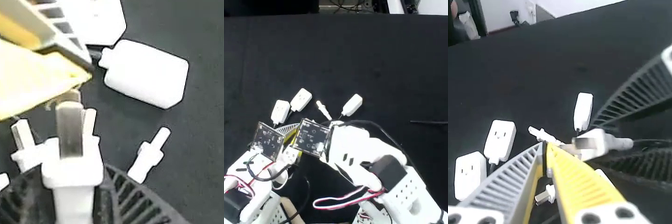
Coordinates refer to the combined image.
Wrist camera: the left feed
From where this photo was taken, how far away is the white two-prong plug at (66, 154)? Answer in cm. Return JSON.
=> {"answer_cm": 11.6}
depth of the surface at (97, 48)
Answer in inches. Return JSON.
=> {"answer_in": 11.3}
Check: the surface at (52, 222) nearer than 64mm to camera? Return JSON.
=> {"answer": false}
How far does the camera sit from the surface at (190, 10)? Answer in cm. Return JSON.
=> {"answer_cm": 33.8}
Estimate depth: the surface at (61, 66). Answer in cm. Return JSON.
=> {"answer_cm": 11.6}
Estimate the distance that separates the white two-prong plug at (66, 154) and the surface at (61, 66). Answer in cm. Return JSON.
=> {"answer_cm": 2.3}
